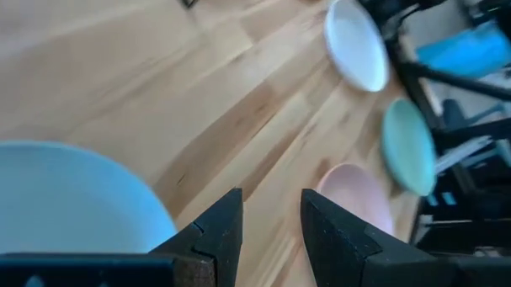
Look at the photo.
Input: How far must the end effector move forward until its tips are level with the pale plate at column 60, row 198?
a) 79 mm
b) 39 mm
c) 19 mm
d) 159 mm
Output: a)
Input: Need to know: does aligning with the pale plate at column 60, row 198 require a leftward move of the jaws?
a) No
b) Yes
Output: b)
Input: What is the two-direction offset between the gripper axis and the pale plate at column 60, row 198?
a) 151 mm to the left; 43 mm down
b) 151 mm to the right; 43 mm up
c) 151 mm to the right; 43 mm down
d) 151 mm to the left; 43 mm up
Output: a)
